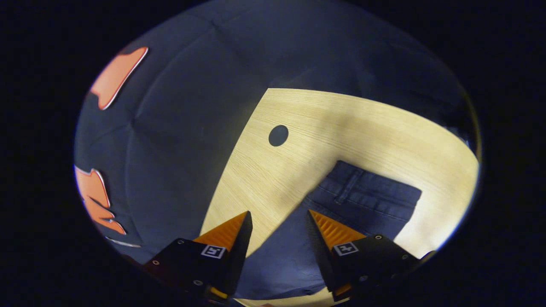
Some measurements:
**Could you estimate how far the jeans near (x=362, y=196) is from the camera? No need to be exact. Answer in a sentence.**
From the viewpoint of this photo, the jeans near (x=362, y=196) are 0.17 meters away.

**How far is the spot at (x=182, y=85) from where the picture was taken? No need to be exact. Answer in a sentence.**
Along the camera's viewing axis, the spot at (x=182, y=85) is 0.22 meters out.

**What's the depth of the spot at (x=339, y=158) in this frame? No need to be exact. Answer in a sentence.**
The depth of the spot at (x=339, y=158) is 0.22 meters.

**Please report the distance between the lens and the spot at (x=288, y=124). No need to be exact. Answer in a sentence.**
The camera depth at the spot at (x=288, y=124) is 0.32 meters.

**Depth estimate for the spot at (x=320, y=150), please. No need to be exact. Answer in a sentence.**
As far as I can tell, the spot at (x=320, y=150) is 0.25 meters from the camera.

**What's the depth of the spot at (x=289, y=183) in this frame? No need to be exact. Answer in a sentence.**
The depth of the spot at (x=289, y=183) is 0.27 meters.

